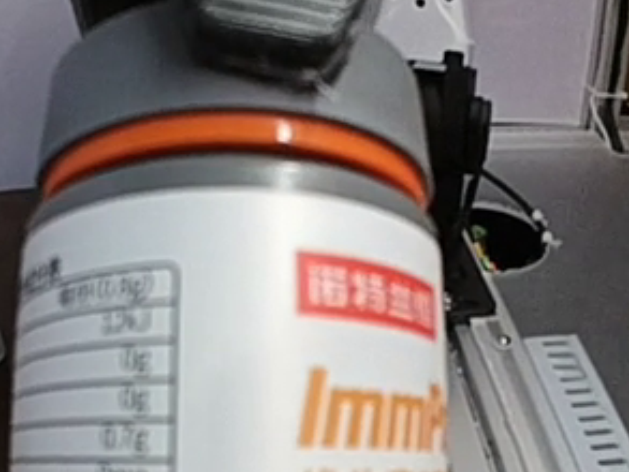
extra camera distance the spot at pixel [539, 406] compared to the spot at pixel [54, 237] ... 33.2cm.
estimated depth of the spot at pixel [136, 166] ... 6.7cm.
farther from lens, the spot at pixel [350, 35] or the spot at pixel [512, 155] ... The spot at pixel [512, 155].
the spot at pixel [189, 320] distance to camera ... 6.1cm.
